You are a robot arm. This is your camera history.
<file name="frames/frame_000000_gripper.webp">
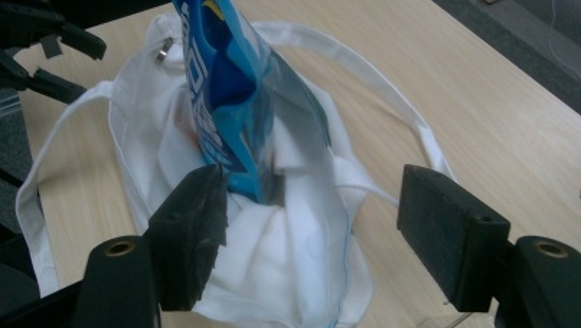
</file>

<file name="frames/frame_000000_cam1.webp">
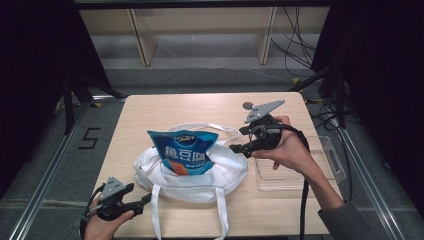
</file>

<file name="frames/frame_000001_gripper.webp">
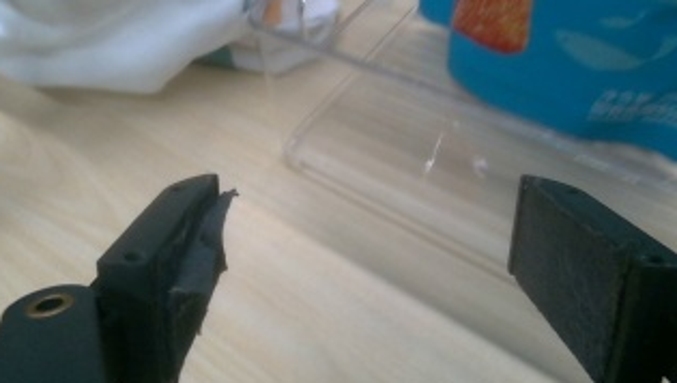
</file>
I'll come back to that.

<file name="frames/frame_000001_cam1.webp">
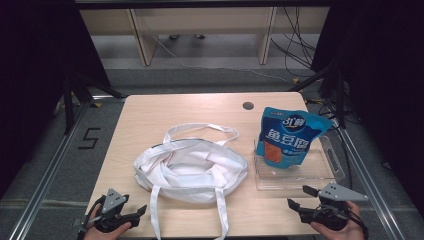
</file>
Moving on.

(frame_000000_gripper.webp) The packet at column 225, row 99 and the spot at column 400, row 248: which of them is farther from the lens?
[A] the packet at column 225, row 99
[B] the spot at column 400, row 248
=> [B]
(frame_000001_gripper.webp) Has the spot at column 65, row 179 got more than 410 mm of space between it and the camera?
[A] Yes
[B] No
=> [B]
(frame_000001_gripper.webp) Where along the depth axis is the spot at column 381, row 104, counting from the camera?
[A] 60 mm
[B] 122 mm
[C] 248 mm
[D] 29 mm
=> [C]
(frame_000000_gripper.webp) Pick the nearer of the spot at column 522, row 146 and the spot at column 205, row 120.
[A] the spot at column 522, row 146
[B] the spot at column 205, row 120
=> [B]
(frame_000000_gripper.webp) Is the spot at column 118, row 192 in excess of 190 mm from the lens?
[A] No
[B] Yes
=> [B]
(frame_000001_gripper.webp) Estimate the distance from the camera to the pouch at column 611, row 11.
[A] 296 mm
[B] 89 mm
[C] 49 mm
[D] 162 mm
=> [D]
